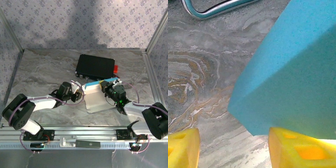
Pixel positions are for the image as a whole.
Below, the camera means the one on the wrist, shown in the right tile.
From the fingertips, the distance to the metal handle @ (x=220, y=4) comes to 0.14 m.
